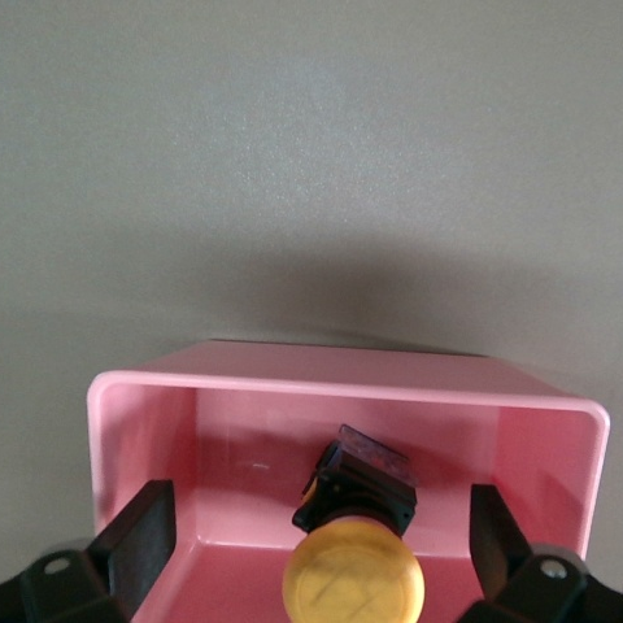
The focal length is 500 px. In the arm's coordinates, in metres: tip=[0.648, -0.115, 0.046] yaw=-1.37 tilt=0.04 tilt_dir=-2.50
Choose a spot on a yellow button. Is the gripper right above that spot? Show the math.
Yellow button: pixel (353, 586)
Where the gripper would land: (327, 496)
Offset right in the picture ~ 0.008 m
Offset up in the picture ~ -0.009 m
Picture right, in the arm's axes = (cos(yaw), sin(yaw)) = (cos(-1.37), sin(-1.37)) = (0.199, -0.980)
Picture up, in the arm's axes = (-sin(yaw), cos(yaw)) = (0.980, 0.199)
Move = offset right * picture right + offset up * picture up = 0.008 * (0.199, -0.980) + (-0.009) * (0.980, 0.199) = (-0.007, -0.010) m
Goal = tip + move = (0.648, -0.115) + (-0.007, -0.010) = (0.641, -0.125) m
Distance to move = sqrt((-0.007)**2 + (-0.010)**2) = 0.012 m
Lined up (within 0.02 m)? 0.012 < 0.02, so yes
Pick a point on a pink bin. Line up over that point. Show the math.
Pink bin: pixel (136, 401)
Where the gripper would land: (327, 496)
Offset right in the picture ~ -0.057 m
Offset up in the picture ~ 0.034 m
Picture right, in the arm's axes = (cos(yaw), sin(yaw)) = (cos(-1.37), sin(-1.37)) = (0.199, -0.980)
Picture up, in the arm's axes = (-sin(yaw), cos(yaw)) = (0.980, 0.199)
Move = offset right * picture right + offset up * picture up = -0.057 * (0.199, -0.980) + 0.034 * (0.980, 0.199) = (0.022, 0.063) m
Goal = tip + move = (0.648, -0.115) + (0.022, 0.063) = (0.670, -0.052) m
Distance to move = sqrt(0.022**2 + 0.063**2) = 0.067 m
Lined up before moving (within 0.02 m)? 0.067 >= 0.02, so no
